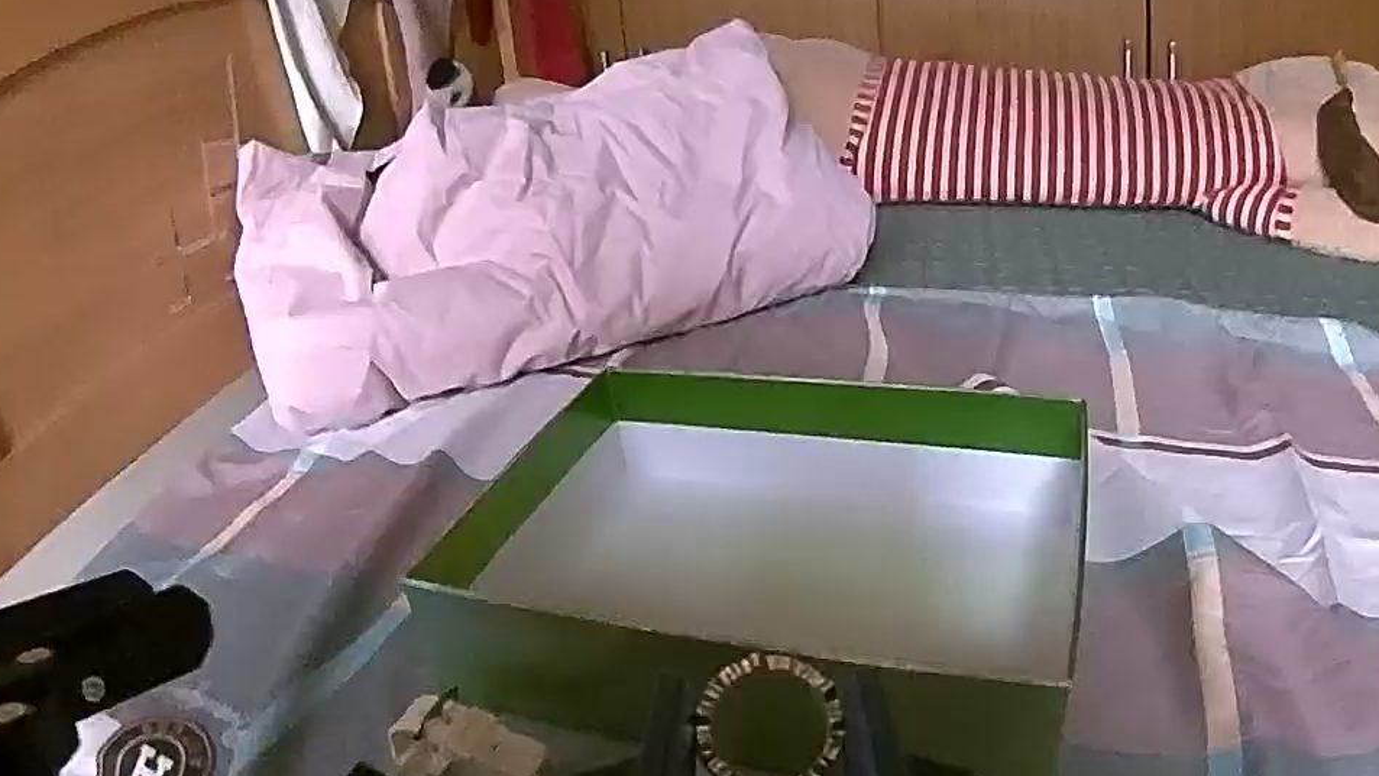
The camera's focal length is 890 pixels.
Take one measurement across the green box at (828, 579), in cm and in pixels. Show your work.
Actual size: about 30.0 cm
Edge pixels: (444, 536), (1076, 608)
Size in pixels = sqrt((1076 - 444)^2 + (608 - 536)^2) = 636 px
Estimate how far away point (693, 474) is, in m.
0.522
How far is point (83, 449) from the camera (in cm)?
52.0
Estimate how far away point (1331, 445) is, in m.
0.502
